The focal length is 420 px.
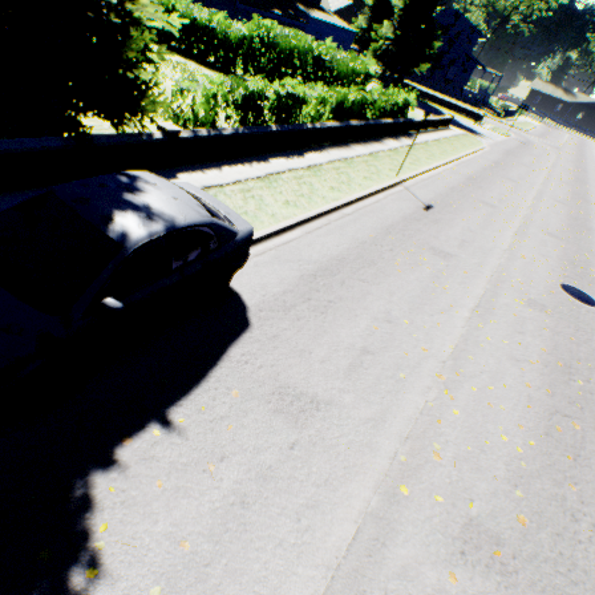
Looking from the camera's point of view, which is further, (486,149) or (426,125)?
(486,149)

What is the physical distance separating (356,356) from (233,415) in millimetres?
2600

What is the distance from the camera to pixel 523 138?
48.0 metres

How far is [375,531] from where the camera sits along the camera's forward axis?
457 centimetres

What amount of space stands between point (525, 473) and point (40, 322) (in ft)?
21.4

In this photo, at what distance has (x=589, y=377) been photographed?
9215mm

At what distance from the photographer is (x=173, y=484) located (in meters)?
4.15

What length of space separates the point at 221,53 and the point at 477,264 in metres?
20.7

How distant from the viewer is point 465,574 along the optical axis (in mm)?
4569

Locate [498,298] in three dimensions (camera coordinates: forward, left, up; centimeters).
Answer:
(1099, -488, -6)

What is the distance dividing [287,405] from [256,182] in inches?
298

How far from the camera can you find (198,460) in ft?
14.7

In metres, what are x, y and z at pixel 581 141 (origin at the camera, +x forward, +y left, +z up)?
(76.97, -46.52, 25.60)

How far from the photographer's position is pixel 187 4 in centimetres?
2379

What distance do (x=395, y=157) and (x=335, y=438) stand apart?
16869 mm

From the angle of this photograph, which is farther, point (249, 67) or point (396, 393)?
point (249, 67)

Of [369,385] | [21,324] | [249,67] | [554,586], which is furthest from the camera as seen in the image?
[249,67]

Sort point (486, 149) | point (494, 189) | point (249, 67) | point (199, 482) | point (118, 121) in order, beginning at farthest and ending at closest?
point (486, 149) → point (249, 67) → point (494, 189) → point (118, 121) → point (199, 482)

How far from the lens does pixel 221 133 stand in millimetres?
11713

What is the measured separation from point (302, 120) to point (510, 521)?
592 inches

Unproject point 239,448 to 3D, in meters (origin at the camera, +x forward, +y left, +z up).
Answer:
(4.79, 0.68, -1.75)

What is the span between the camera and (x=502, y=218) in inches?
692
